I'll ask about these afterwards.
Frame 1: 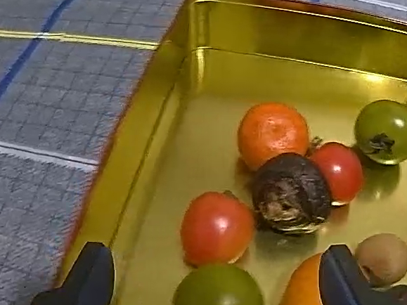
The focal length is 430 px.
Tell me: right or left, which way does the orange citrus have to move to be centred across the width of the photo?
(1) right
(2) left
(2) left
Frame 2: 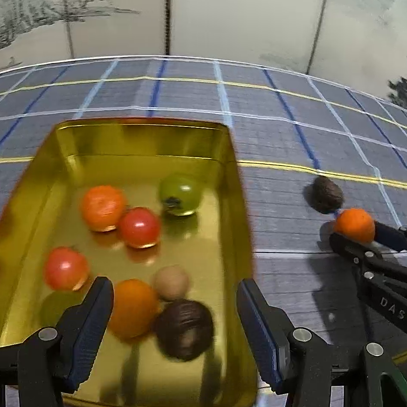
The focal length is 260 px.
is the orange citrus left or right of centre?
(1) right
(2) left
(2) left
